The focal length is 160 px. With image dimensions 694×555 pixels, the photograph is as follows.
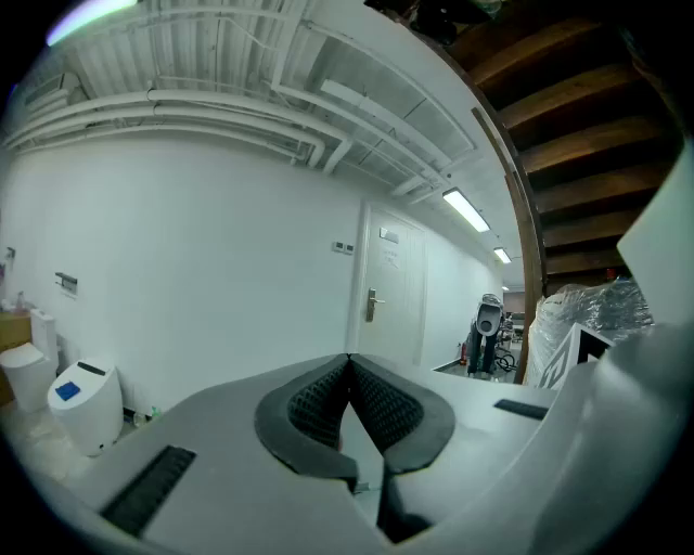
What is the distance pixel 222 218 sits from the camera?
1193 millimetres

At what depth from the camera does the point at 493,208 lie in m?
2.331

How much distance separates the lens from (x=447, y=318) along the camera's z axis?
2.711 meters

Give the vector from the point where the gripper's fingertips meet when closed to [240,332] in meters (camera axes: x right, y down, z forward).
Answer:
(-0.920, 0.414, 1.084)

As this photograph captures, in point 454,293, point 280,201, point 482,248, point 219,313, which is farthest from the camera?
point 482,248

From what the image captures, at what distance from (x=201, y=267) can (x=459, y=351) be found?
172.09 inches

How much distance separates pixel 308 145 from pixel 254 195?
82.9 centimetres

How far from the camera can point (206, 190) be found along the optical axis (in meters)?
1.117

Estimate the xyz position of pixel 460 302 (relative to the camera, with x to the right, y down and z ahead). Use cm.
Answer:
(233.3, 54.7, 301.8)

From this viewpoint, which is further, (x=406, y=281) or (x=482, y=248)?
(x=482, y=248)

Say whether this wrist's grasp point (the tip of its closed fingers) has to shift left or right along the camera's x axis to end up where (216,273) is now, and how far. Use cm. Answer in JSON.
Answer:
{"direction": "left", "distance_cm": 110.3}

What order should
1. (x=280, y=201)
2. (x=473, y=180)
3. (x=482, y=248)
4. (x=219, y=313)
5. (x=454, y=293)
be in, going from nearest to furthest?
1. (x=219, y=313)
2. (x=280, y=201)
3. (x=473, y=180)
4. (x=454, y=293)
5. (x=482, y=248)

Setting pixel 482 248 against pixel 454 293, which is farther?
pixel 482 248

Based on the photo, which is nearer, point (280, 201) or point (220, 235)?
point (220, 235)

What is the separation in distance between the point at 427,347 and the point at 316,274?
2124 mm

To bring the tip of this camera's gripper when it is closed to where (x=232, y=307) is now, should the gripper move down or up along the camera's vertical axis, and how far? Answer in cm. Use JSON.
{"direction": "down", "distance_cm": 20.0}

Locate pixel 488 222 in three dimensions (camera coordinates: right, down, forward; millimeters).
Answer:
(3000, -1165, 2791)

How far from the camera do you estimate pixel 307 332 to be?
1492 mm

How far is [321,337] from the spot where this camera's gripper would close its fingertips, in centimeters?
157.1

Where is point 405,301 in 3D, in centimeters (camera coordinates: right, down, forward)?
(77.8, 34.6, 217.8)

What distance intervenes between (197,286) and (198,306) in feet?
0.522

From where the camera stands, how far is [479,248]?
3.948 metres

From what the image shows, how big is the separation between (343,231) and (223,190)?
128.2 cm

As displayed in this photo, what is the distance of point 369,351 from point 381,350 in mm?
185

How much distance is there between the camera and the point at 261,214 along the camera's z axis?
137.4 cm

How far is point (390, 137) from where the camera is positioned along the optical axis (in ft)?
4.060

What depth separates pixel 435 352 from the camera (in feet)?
8.127
